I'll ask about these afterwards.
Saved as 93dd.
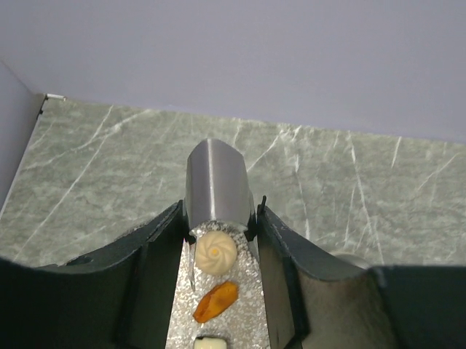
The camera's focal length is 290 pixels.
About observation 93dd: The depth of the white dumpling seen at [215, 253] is 37.3 cm.
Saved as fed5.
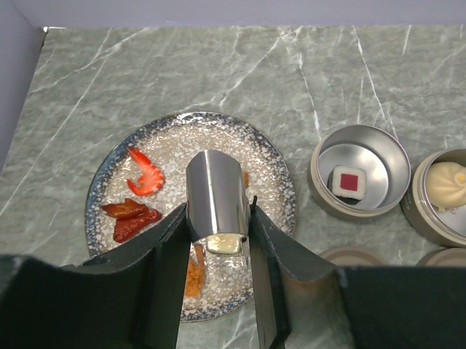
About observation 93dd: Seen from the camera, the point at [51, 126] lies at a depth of 48.0 cm.
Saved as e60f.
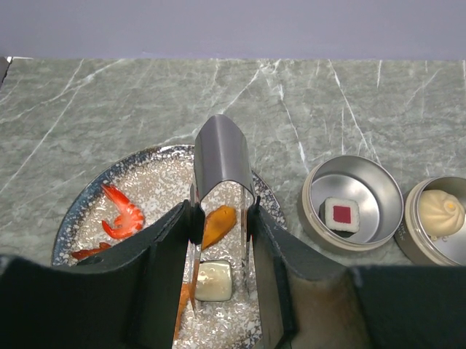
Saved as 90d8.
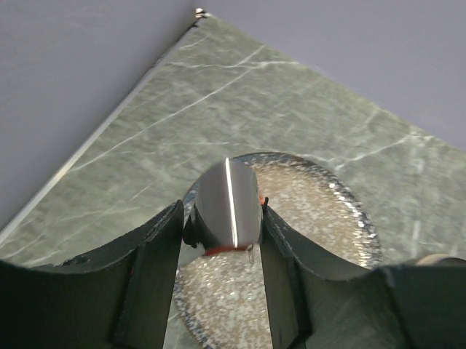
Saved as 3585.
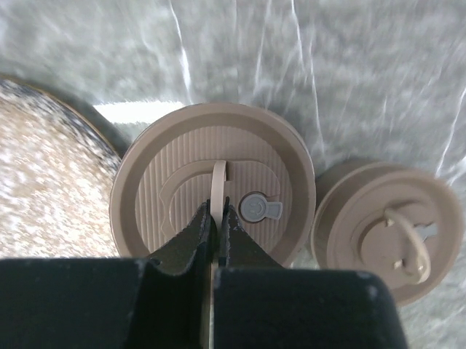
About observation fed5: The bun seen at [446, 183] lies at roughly 33.9 cm from the camera.
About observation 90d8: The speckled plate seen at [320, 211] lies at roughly 39.2 cm from the camera.
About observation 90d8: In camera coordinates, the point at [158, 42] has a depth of 47.3 cm.
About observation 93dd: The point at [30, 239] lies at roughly 41.4 cm from the camera.
